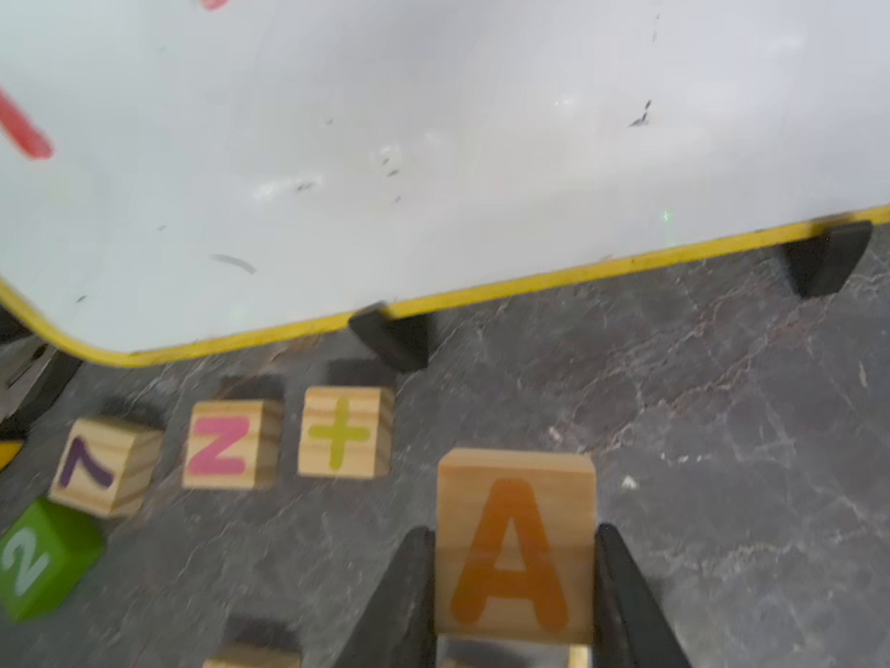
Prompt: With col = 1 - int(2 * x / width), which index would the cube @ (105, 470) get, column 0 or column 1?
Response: column 1

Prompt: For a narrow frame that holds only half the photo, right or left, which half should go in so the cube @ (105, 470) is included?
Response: left

